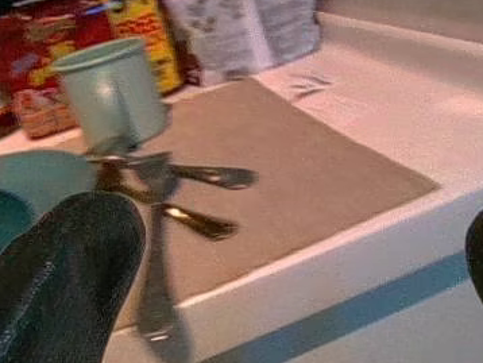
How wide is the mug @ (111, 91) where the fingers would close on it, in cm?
Probably around 7.4 cm.

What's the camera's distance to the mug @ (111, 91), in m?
Estimated at 0.445 m.

